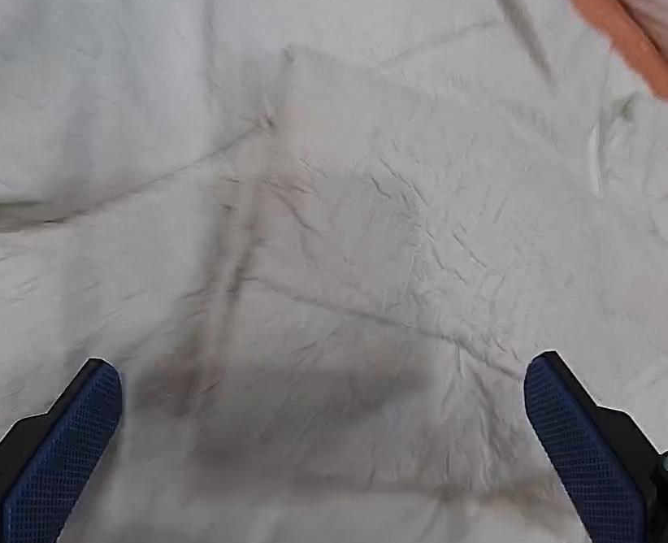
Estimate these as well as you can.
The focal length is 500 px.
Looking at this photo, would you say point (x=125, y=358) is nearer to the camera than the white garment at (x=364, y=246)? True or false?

True

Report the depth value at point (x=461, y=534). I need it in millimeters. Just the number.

143

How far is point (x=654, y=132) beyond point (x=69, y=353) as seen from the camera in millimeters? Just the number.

211

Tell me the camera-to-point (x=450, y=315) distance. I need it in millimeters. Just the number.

180

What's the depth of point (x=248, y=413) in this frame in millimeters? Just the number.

130

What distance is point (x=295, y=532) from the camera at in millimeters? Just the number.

120

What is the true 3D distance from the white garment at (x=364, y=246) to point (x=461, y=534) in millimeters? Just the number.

103

